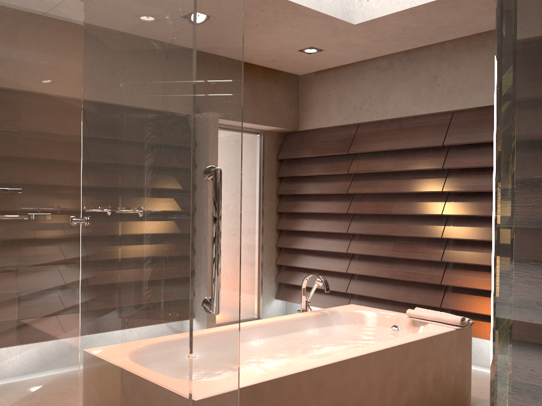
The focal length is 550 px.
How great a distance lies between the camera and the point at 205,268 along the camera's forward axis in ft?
5.07

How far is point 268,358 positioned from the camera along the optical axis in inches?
110

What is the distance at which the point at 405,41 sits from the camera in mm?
4372

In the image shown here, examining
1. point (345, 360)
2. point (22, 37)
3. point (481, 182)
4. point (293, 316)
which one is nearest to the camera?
point (22, 37)

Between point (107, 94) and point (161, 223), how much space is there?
0.37 m

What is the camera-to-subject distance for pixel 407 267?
4.82 meters

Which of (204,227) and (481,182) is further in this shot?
(481,182)

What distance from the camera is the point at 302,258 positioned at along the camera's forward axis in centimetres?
573

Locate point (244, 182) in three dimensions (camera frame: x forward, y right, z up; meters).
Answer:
(5.71, -0.27, 0.21)

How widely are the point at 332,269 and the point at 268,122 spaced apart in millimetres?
1591

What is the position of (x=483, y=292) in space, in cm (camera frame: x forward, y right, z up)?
(436, 166, -70)

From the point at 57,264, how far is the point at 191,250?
13.9 inches

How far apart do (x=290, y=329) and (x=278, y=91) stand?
2.97 m

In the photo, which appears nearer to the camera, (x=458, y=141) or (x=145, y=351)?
(x=145, y=351)

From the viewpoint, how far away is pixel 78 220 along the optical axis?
1441 mm

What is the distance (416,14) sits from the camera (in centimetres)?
377

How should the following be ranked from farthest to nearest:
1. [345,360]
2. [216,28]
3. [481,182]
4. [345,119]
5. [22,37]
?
[345,119] > [481,182] > [345,360] > [216,28] > [22,37]

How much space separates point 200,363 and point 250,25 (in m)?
3.02

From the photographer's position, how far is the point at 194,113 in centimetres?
154

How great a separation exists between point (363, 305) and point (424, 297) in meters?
0.67

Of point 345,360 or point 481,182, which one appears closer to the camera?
point 345,360

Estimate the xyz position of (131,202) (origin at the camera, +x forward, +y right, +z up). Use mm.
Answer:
(1483, -376, 2)

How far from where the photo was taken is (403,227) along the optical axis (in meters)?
4.84
